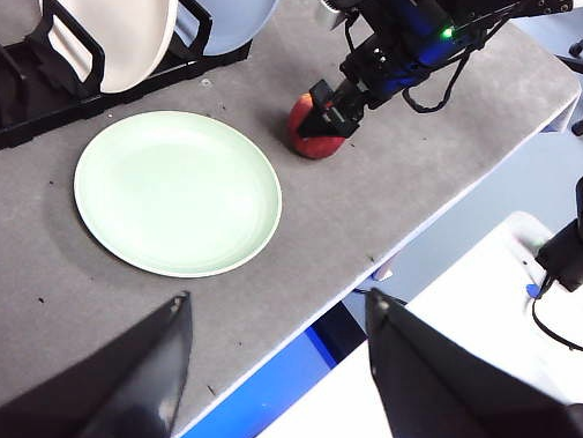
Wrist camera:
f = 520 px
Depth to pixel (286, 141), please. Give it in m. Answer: 0.617 meters
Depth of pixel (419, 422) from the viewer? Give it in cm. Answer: 9.9 centimeters
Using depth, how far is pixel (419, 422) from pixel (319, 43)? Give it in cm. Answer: 70.1 centimeters
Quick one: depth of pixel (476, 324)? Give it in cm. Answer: 55.4 centimeters
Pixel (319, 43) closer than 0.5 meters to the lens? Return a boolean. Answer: false
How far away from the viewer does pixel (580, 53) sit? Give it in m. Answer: 2.564 meters
